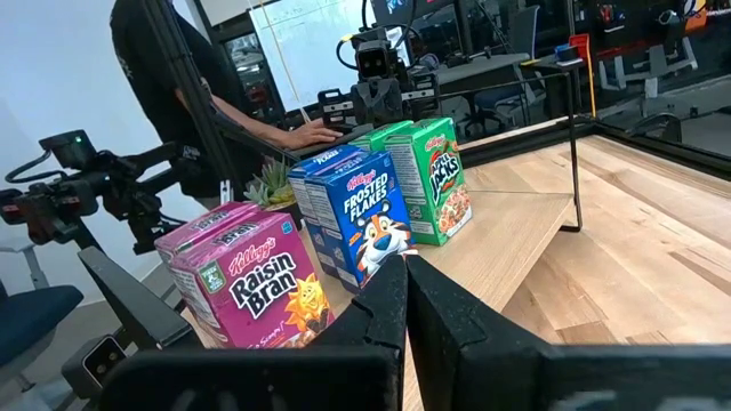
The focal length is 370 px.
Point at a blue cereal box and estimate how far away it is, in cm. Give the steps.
Location: (354, 190)
Endpoints: (324, 233), (405, 204)
Apparent size = √((405 − 324)² + (233 − 204)²) = 86 px
Actual size ≈ 8.1 cm
Depth = focal length × actual size / apparent size = 370 × 8.1 / 86 = 34.8 cm
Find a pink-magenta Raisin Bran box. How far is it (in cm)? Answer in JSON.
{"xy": [249, 270], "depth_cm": 23.1}
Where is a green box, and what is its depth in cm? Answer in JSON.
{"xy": [423, 147], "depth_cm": 37.5}
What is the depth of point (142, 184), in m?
0.814
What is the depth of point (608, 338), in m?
0.293
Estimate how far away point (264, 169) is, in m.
0.742
